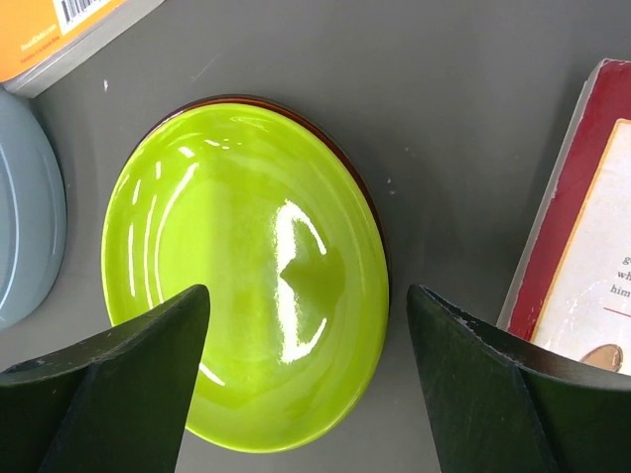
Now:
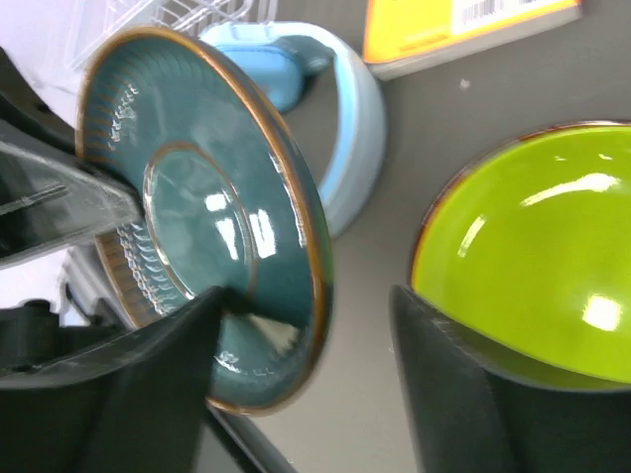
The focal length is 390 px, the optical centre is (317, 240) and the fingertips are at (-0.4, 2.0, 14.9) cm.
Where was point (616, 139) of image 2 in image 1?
[184, 127]
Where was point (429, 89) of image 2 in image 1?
[77, 98]
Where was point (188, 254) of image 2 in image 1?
out of view
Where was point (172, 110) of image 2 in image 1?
out of view
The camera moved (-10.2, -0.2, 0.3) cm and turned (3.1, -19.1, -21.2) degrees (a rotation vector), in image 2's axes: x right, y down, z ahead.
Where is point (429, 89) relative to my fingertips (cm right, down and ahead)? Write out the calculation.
In image 1: (77, 98)
Lens distortion: small
With the camera's turn undone = (77, 98) rotated by (-3.1, 19.1, 21.2) degrees = (283, 90)
Shift in x = 283 - 429 = -146 px
Pixels from centre = 283 - 317 = -34 px
Depth = (focal length * move right - pixels from centre * move ahead) / shift = (390 * (-10.2) - (-34) * 0.3) / (-146) = (-3978 - (-10.2)) / (-146) = -3967.8 / (-146) = 27.2 cm
Right of the camera = (x - centre x) * depth / focal length = (429 - 317) * 27.2 / 390 = 7.8 cm
Down from the camera = (y - centre y) * depth / focal length = (89 - 240) * 27.2 / 390 = -10.5 cm
Offset = (right, down, depth) - fingertips = (7.8, -10.5, 27.2) - (-0.4, 2.0, 14.9) = (8.2, -12.5, 12.3) cm
If I closed now, would that point be between the fingertips? no
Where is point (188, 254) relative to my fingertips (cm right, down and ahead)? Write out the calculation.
In image 1: out of view, so can't triangulate
Estimated depth ≈ 15.3 cm
Right of the camera = (x - centre x) * depth / focal length = (188 - 317) * 15.3 / 390 = -5.1 cm
Down from the camera = (y - centre y) * depth / focal length = (254 - 240) * 15.3 / 390 = 0.5 cm
Offset = (right, down, depth) - fingertips = (-5.1, 0.5, 15.3) - (-0.4, 2.0, 14.9) = (-4.7, -1.5, 0.4) cm
If I closed now, would that point be between the fingertips? maybe
